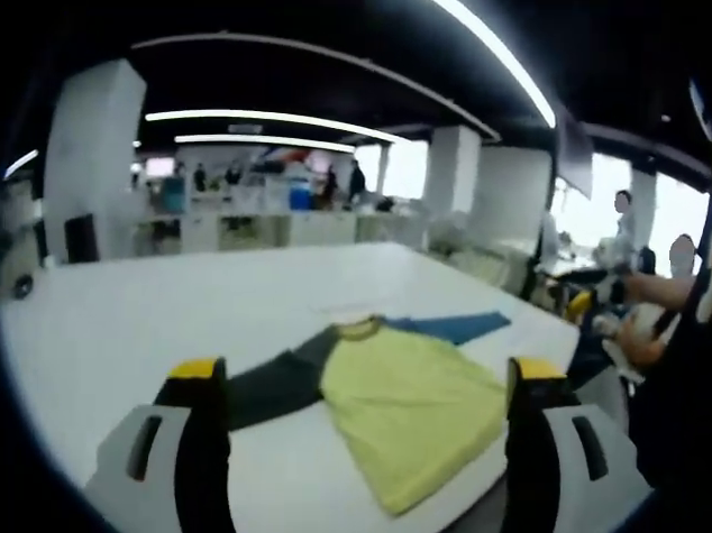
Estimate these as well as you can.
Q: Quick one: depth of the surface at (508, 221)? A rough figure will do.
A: 4.20 m
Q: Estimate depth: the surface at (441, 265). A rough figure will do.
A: 1.17 m
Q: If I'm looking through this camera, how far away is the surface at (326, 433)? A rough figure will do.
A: 0.30 m
